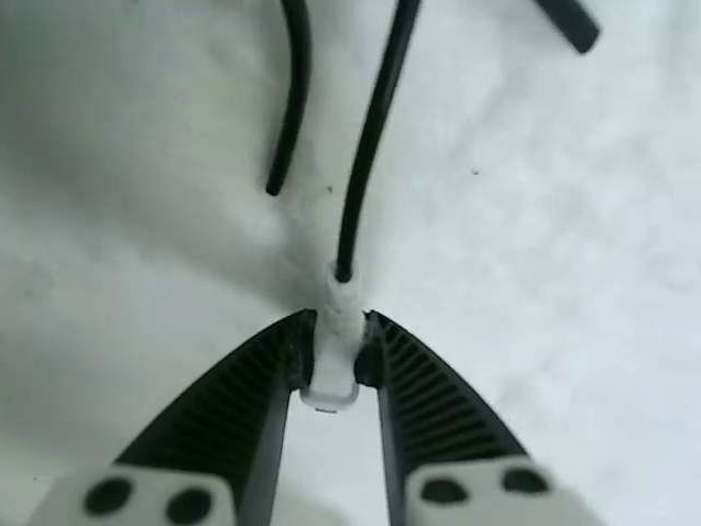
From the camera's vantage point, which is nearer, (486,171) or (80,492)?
(80,492)

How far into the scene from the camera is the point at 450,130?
9.7cm

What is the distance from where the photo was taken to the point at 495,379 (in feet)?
0.474

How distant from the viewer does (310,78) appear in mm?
92

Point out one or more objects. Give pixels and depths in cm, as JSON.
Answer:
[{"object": "small white plastic two-prong plug", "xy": [330, 379], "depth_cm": 12.5}, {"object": "white table", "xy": [570, 218], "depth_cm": 10.9}]

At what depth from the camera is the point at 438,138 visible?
98 millimetres

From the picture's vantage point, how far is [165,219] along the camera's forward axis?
0.113 m

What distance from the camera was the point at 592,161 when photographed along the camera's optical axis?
100 millimetres

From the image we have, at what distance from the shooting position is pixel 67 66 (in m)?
0.092

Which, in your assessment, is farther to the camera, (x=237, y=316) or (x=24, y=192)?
(x=237, y=316)

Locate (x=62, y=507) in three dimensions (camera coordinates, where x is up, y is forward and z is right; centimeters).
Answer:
(-3.3, 6.8, -3.9)

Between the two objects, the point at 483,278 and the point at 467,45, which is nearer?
the point at 467,45

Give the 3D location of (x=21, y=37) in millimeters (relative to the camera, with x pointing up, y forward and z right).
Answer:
(40, 88, -59)

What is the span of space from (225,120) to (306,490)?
0.480 feet

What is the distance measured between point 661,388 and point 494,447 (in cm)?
8.7

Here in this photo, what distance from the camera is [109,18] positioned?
8.6cm

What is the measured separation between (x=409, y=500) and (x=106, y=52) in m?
0.091
